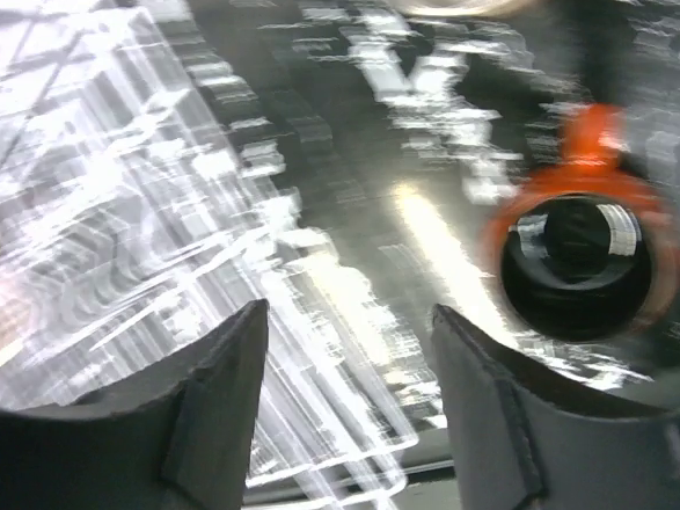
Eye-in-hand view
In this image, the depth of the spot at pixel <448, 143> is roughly 259 millimetres.
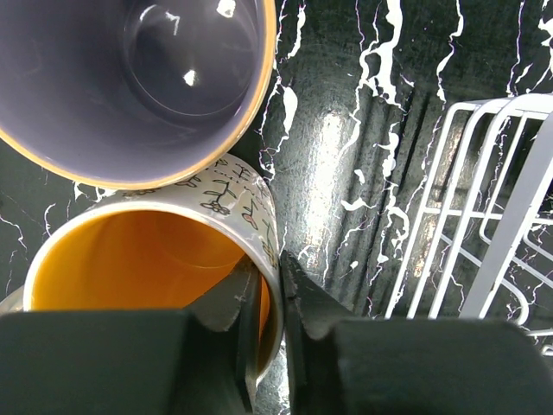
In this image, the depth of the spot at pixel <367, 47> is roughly 191 millimetres.
